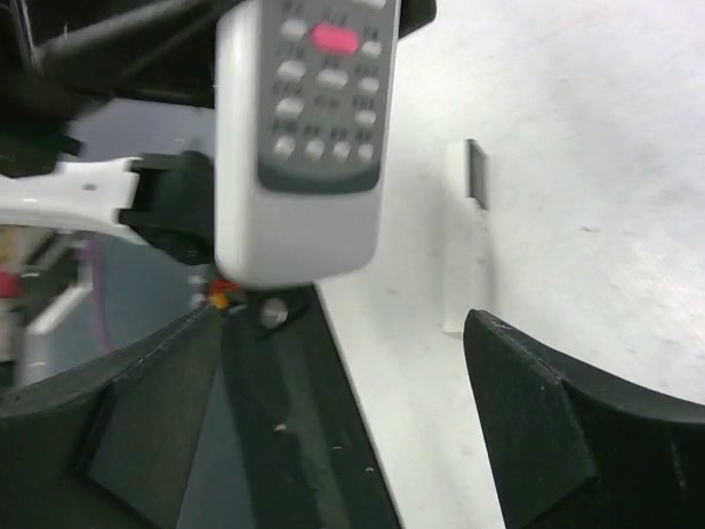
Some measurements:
> what is distance of pixel (385,379) to the camera
Measure in inches.
about 14.6 inches
> How far does pixel (127,6) lie from the point of view of this shot? Measure in inches.
about 4.8 inches
> Need depth of pixel (608,68) from the camera. Measure in inches.
about 13.3 inches
> Is pixel (682,360) more in the foreground than pixel (63,424)?
no
> Range to pixel (519,282)? Measure in inches.
about 13.0 inches
> How far from the camera would you say pixel (551,456) is? Measure in inches.
about 3.5 inches
> Tell me how far it is between pixel (608,68) and pixel (63,424). Measure in inches.
about 15.5 inches
